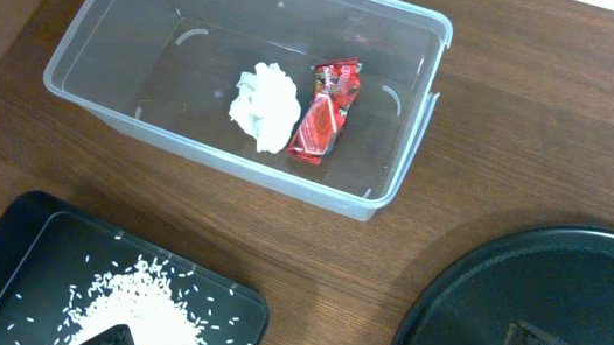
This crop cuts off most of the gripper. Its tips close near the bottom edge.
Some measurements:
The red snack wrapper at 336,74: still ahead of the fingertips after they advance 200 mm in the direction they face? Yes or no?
Yes.

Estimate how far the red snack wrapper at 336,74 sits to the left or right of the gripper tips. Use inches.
Looks like 0.6 in right.

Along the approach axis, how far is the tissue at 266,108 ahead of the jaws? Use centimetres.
The tissue at 266,108 is 30.7 cm ahead.

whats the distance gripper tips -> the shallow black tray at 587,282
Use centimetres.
approx 35.9 cm

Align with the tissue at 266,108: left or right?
I'd say left.

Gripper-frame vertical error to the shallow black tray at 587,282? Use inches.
You'd move 5.7 in down.

